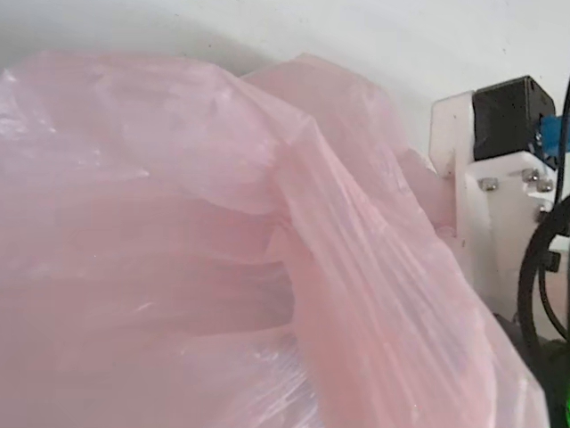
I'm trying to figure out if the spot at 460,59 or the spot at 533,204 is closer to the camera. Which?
The spot at 533,204
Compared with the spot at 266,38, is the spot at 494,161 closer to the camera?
Yes
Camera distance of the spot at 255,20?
Around 0.404 m
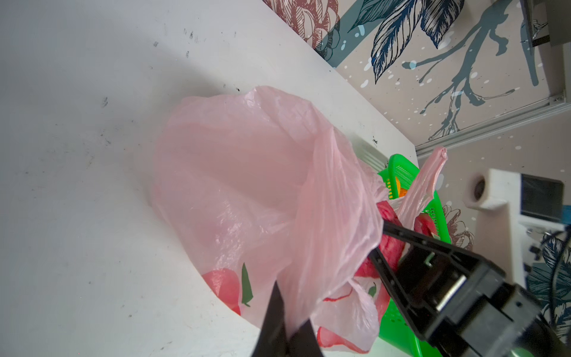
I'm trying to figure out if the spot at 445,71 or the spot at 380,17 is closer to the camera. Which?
The spot at 380,17
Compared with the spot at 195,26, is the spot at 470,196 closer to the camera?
Yes
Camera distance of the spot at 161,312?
Around 0.202 m
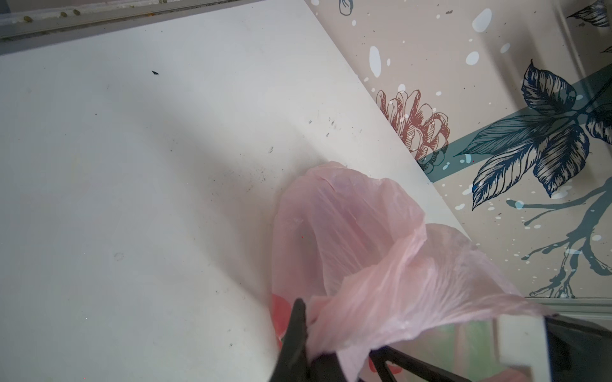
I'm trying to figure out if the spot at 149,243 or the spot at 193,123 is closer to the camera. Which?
The spot at 149,243
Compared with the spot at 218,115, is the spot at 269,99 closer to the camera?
No
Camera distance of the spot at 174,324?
Around 0.173 m
